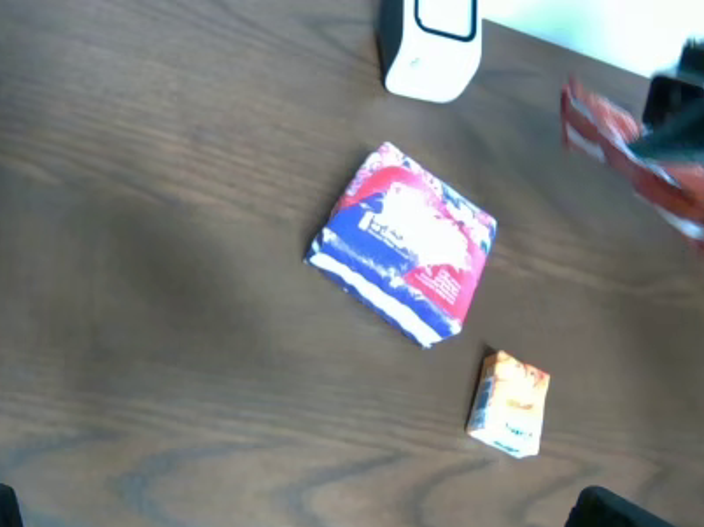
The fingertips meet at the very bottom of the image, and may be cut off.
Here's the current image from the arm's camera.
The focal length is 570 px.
<question>How far does the camera sit from the purple-and-red packet located at (403, 238), in millimeters?</question>
<answer>~464 mm</answer>
<question>Which way is the purple-and-red packet located at (403, 238) from the gripper, left or right?</question>
<answer>right</answer>
